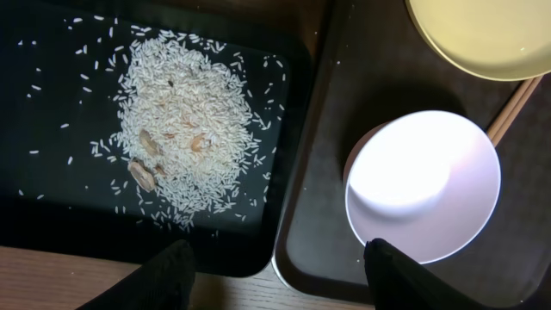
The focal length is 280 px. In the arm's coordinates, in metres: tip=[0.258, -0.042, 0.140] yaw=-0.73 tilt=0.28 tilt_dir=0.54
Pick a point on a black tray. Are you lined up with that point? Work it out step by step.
Black tray: pixel (67, 223)
Where the gripper would land: (262, 162)
Offset right in the picture ≈ -0.167 m
Offset up in the picture ≈ -0.052 m
Picture right, in the arm's axes = (cos(yaw), sin(yaw)) = (cos(-0.73), sin(-0.73)) = (0.745, -0.667)
Picture up, in the arm's axes = (-sin(yaw), cos(yaw)) = (0.667, 0.745)
Move = offset right × picture right + offset up × picture up = -0.167 × (0.745, -0.667) + (-0.052) × (0.667, 0.745) = (-0.159, 0.073) m
New position = tip + move = (0.258, -0.042) + (-0.159, 0.073) = (0.099, 0.031) m
Distance to move = √((-0.159)² + 0.073²) = 0.175 m
Lined up (within 0.02 m)? 0.175 ≥ 0.02, so no
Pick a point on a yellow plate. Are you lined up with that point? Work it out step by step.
Yellow plate: pixel (488, 34)
Where the gripper would land: (262, 162)
Offset right in the picture ≈ 0.187 m
Offset up in the picture ≈ 0.109 m
Picture right, in the arm's axes = (cos(yaw), sin(yaw)) = (cos(-0.73), sin(-0.73)) = (0.745, -0.667)
Picture up, in the arm's axes = (-sin(yaw), cos(yaw)) = (0.667, 0.745)
Move = offset right × picture right + offset up × picture up = 0.187 × (0.745, -0.667) + 0.109 × (0.667, 0.745) = (0.212, -0.044) m
New position = tip + move = (0.258, -0.042) + (0.212, -0.044) = (0.470, -0.086) m
Distance to move = √(0.212² + (-0.044)²) = 0.217 m
Lined up (within 0.02 m)? 0.217 ≥ 0.02, so no
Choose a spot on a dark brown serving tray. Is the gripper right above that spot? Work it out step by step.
Dark brown serving tray: pixel (385, 78)
Where the gripper would land: (262, 162)
Offset right in the picture ≈ 0.102 m
Offset up in the picture ≈ 0.072 m
Picture right, in the arm's axes = (cos(yaw), sin(yaw)) = (cos(-0.73), sin(-0.73)) = (0.745, -0.667)
Picture up, in the arm's axes = (-sin(yaw), cos(yaw)) = (0.667, 0.745)
Move = offset right × picture right + offset up × picture up = 0.102 × (0.745, -0.667) + 0.072 × (0.667, 0.745) = (0.124, -0.014) m
New position = tip + move = (0.258, -0.042) + (0.124, -0.014) = (0.382, -0.056) m
Distance to move = √(0.124² + (-0.014)²) = 0.125 m
Lined up (within 0.02 m)? 0.125 ≥ 0.02, so no
